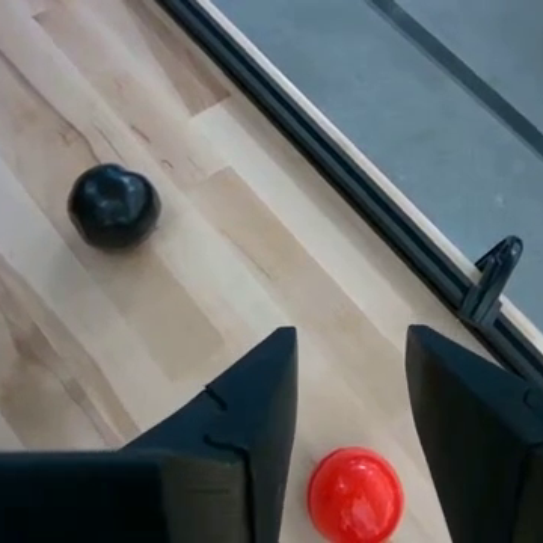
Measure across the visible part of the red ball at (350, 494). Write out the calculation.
Real size: about 5.4 cm
Edges: (308, 494), (403, 494)
Size in the image = 403 - 308 = 95 px
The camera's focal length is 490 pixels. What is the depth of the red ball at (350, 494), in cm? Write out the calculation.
Depth = focal length * real size / size in the image = 490 * 5.4 / 95 = 27.9 cm
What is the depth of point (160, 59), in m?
0.418
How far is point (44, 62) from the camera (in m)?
0.400
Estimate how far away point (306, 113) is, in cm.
40.2
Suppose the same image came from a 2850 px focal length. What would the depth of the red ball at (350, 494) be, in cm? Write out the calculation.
Depth = focal length * real size / size in the image = 2850 * 5.4 / 95 = 162.0 cm
